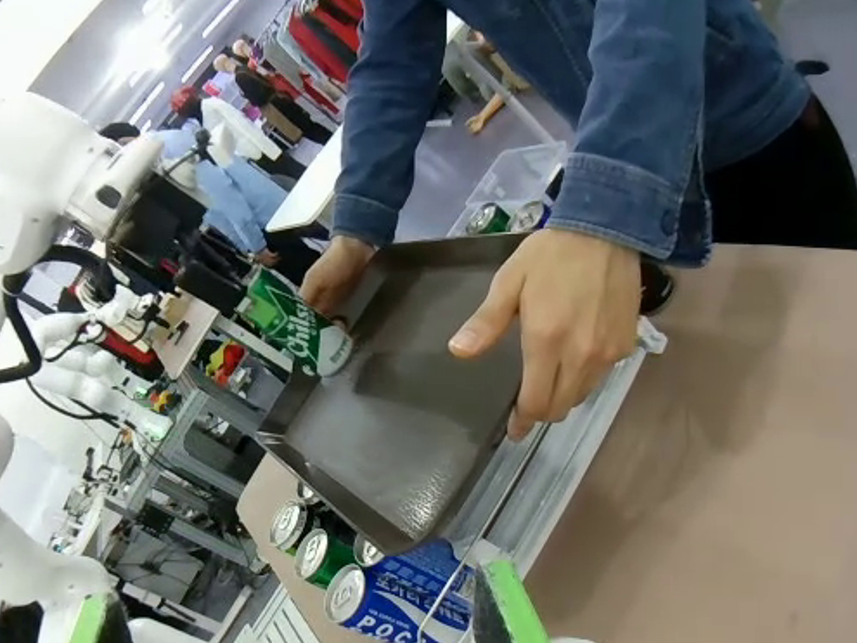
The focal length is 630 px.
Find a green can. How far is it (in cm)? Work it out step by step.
Location: (322, 555)
Edge pixels: (310, 581), (335, 541)
Span in pixels = √((335 - 310)² + (581 - 541)²) = 47 px
Physical span ≈ 4.4 cm
Distance = focal length · physical span / span in pixels = 630 · 4.4 / 47 = 59.0 cm
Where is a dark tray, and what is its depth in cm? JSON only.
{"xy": [392, 437], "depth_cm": 58.3}
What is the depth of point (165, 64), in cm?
392.0
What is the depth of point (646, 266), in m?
0.57
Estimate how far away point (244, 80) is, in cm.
382.3
